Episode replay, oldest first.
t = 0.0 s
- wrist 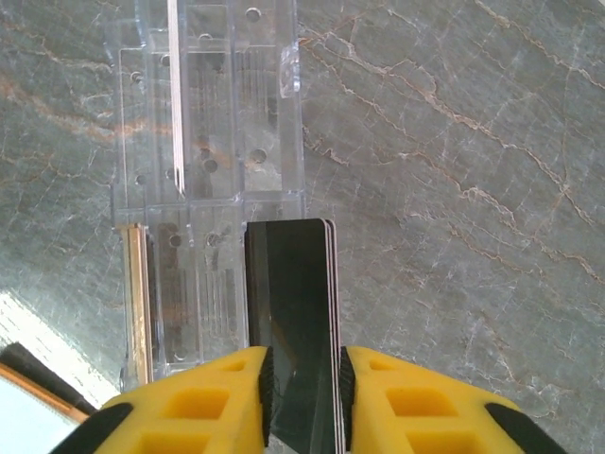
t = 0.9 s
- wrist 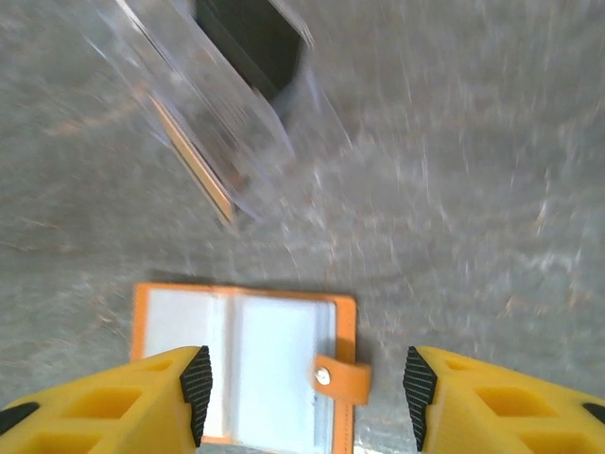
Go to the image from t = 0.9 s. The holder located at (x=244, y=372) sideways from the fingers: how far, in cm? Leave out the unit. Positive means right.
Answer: -4.0
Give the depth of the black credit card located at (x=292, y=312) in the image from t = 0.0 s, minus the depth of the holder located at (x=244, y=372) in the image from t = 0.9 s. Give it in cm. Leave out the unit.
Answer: -10.3
